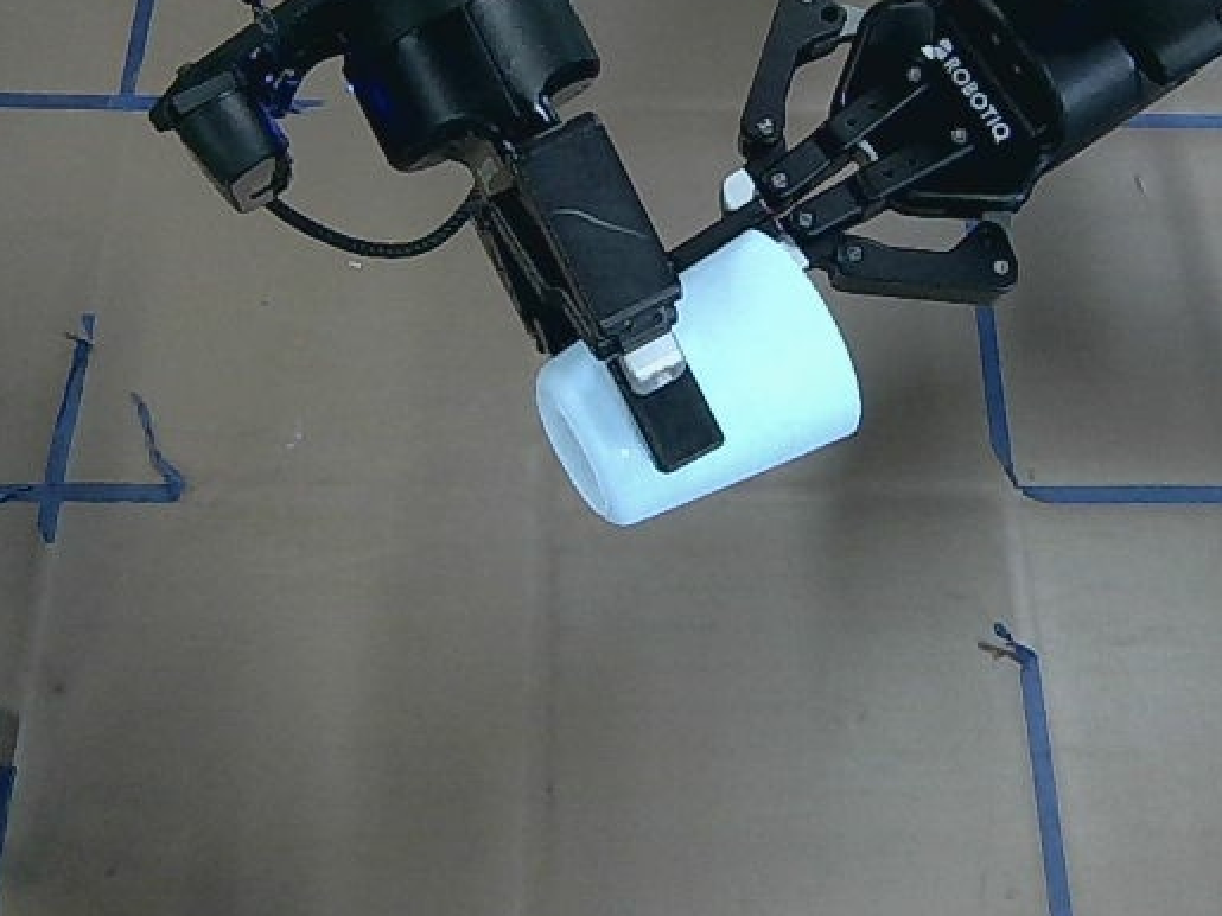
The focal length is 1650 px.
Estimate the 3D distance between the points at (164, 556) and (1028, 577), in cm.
43.5
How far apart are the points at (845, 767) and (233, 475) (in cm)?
34.2
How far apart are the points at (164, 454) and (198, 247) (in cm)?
12.3
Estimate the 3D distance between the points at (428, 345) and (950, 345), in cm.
28.5
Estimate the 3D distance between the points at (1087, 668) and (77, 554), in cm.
50.7
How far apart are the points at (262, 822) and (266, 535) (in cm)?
14.0
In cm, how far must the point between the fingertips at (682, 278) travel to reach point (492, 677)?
33.8
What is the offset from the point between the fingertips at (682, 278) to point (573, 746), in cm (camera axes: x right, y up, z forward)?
-5.2, -22.8, 24.4
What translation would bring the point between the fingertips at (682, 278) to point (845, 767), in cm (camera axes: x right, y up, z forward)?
7.9, -23.9, 24.7
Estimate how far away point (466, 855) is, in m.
0.765
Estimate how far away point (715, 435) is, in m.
0.494
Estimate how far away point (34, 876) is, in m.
0.748
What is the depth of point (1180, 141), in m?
0.985
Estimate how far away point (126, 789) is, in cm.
77.1
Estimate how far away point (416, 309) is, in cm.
90.4
